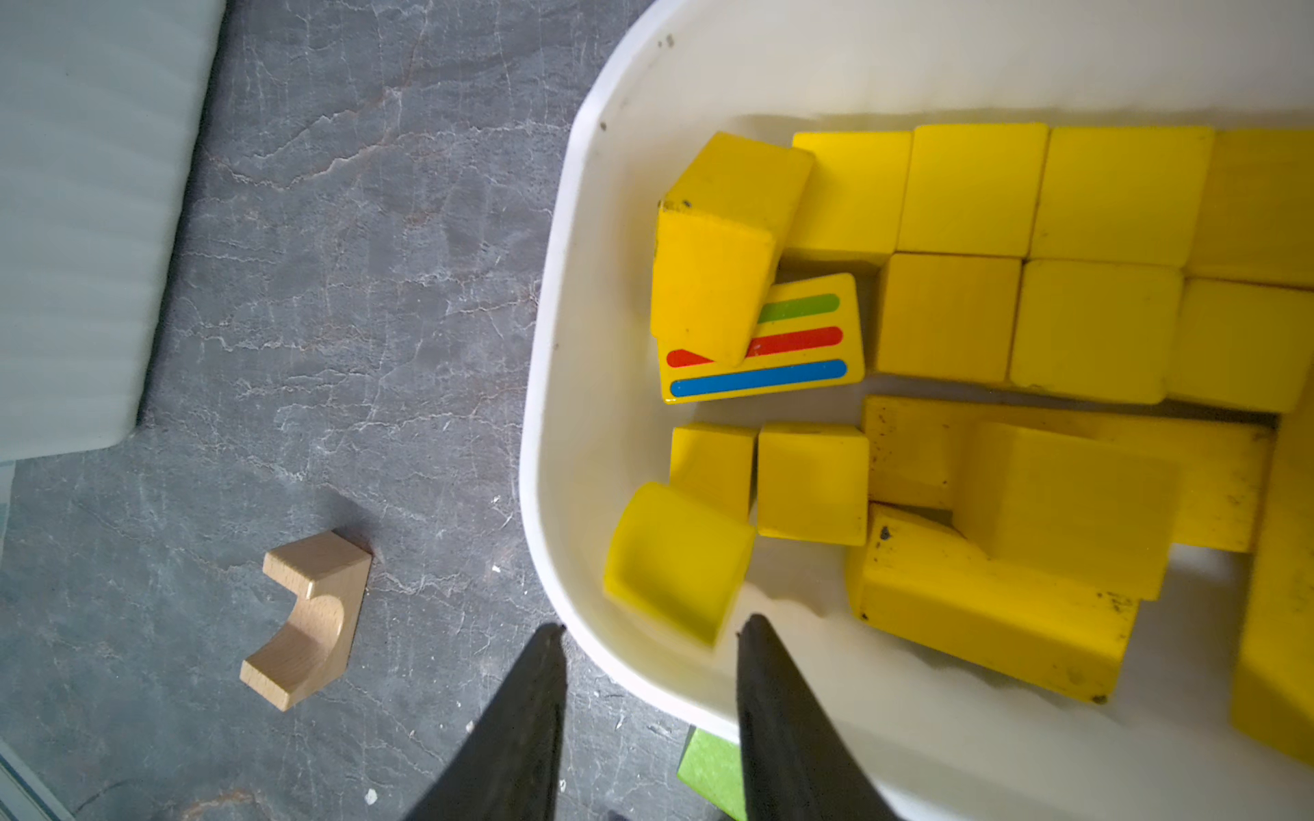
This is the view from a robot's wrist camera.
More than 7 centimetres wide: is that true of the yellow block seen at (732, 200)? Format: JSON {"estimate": false}
